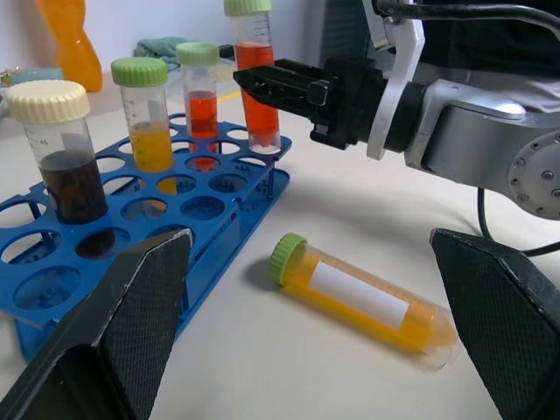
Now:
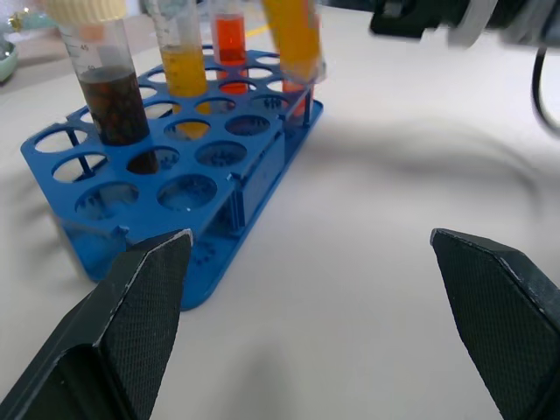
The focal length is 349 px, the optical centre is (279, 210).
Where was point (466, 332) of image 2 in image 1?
on the gripper
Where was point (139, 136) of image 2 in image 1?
[95, 215]
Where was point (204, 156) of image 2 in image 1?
hidden
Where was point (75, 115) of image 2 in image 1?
[38, 188]
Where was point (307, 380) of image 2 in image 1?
out of view
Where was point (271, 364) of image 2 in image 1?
out of view
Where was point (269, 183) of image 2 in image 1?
[222, 262]
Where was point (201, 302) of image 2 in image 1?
hidden
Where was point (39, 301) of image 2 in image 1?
out of view
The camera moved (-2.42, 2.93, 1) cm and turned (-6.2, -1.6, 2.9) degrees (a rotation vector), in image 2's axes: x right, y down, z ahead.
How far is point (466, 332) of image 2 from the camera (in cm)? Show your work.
Match in image 1: it moves with the camera, so can't triangulate
Estimated depth ≈ 8.4 cm
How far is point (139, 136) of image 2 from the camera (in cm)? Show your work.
Match in image 1: (95, 215)
Lens distortion: small
Without the rotation = (95, 215) rotated by (6.2, 1.6, -2.9) degrees = (106, 186)
Parallax in y = 186 - 136 = 50 px
Pixels from centre = 186 - 210 = -24 px
Depth = (focal length * move down - pixels from centre * move ahead) / parallax = (349 * 2.93 - (-24) * 1) / 50 = (1022.57 - (-24)) / 50 = 1046.57 / 50 = 20.9 cm
